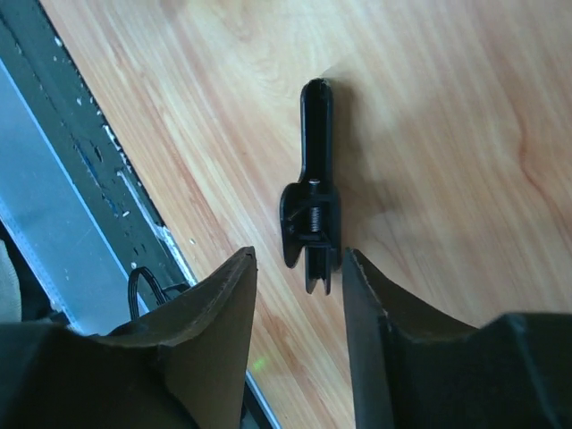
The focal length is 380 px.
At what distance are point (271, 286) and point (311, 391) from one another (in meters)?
0.09

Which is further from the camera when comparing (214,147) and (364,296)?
(214,147)

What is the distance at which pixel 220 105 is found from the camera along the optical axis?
20.4 centimetres

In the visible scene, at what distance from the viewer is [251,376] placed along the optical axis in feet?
1.04

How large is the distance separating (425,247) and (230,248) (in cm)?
13.8

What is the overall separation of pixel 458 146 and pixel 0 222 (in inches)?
32.35

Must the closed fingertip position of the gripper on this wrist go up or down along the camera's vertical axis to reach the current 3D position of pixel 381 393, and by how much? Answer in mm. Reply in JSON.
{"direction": "down", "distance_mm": 16}

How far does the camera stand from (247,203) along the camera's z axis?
223mm

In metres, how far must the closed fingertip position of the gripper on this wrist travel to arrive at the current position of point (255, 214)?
0.08

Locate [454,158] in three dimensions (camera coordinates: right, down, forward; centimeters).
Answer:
(6.0, -2.0, 13.4)

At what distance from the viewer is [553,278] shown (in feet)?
0.42

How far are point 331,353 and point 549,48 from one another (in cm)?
18.9

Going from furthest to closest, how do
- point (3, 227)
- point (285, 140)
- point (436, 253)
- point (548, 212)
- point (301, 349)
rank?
point (3, 227) → point (301, 349) → point (285, 140) → point (436, 253) → point (548, 212)

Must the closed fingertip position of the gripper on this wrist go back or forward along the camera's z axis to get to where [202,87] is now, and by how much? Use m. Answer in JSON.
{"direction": "forward", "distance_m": 0.057}

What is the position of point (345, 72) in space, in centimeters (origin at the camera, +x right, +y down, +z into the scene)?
(2.3, -5.5, 14.8)

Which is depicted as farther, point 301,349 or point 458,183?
point 301,349

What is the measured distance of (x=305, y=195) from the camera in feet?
0.52

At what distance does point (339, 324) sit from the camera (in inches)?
8.48

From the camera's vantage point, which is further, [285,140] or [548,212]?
[285,140]

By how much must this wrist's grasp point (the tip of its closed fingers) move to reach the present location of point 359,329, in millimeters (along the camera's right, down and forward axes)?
(20, 13, -49)

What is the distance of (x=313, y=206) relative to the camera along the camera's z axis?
15.9cm

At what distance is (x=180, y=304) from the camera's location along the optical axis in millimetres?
92

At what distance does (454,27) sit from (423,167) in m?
0.05

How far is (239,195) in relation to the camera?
22.5 cm

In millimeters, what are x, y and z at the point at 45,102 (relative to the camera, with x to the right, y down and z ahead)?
(-213, -99, 343)

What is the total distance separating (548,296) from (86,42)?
305 millimetres

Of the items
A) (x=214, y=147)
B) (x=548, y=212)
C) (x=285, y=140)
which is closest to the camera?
(x=548, y=212)
